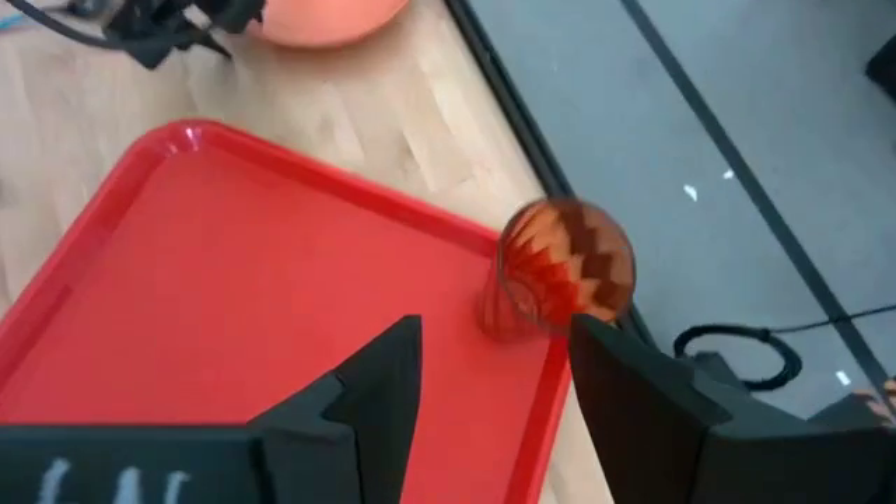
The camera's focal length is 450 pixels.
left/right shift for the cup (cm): 7.8 right
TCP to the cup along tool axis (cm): 24.2
